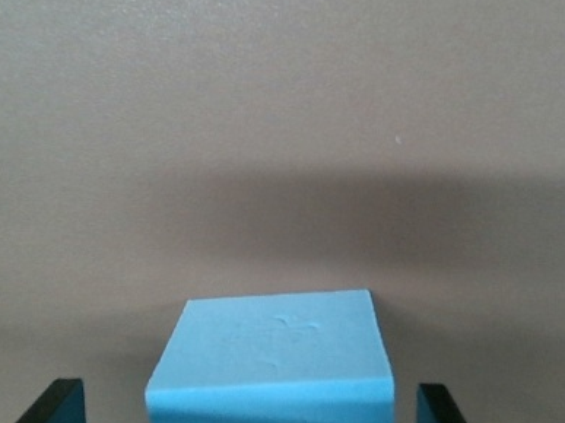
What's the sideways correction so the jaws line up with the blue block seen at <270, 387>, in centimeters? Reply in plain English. With respect to the gripper tips, the lateral displacement of the blue block seen at <270, 387> is 0.5 cm right.
